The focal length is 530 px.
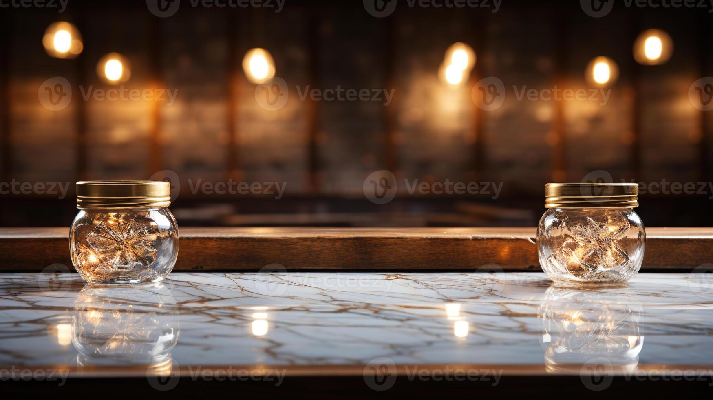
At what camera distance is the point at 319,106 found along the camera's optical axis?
5.34m

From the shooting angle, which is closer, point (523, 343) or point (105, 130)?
point (523, 343)

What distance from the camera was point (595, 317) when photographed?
757 mm

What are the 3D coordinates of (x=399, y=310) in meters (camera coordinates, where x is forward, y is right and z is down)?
(0.80, 0.06, 0.17)

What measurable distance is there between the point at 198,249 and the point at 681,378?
0.99 metres

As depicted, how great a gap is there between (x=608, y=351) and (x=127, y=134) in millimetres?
5397

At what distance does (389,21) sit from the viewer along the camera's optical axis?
5332 mm

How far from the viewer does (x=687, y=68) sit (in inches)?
210

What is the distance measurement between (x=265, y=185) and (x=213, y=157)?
59 cm

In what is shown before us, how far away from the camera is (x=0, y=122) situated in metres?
5.27

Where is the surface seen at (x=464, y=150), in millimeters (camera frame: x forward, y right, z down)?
(5359, 1096, -497)

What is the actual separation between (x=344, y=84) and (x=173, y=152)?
1836mm

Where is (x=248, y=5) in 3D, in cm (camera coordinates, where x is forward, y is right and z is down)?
(526, -107, -192)

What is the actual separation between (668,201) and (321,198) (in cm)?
354

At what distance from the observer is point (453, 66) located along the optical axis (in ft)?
16.6

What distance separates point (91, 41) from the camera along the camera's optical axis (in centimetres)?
525

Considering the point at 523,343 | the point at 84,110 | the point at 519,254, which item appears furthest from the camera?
the point at 84,110

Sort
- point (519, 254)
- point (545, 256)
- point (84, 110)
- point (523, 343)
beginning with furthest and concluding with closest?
point (84, 110)
point (519, 254)
point (545, 256)
point (523, 343)

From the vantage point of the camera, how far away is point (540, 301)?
872mm

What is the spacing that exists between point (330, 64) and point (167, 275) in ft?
14.7

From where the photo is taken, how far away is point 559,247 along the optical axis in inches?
39.5

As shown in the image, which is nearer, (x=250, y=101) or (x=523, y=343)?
(x=523, y=343)

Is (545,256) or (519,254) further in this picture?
(519,254)
